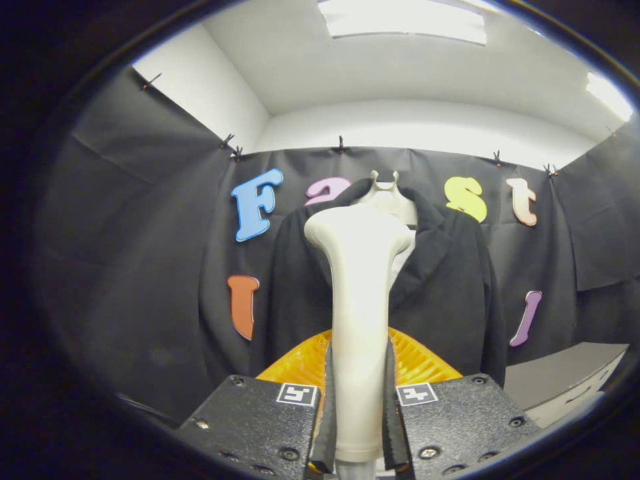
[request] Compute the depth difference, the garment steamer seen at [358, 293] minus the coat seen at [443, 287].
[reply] -0.174 meters
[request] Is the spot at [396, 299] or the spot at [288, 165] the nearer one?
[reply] the spot at [396, 299]
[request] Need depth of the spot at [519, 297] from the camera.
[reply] 0.564 meters
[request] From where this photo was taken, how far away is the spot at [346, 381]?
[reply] 0.086 meters
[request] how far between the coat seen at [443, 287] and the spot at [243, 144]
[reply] 1.827 meters
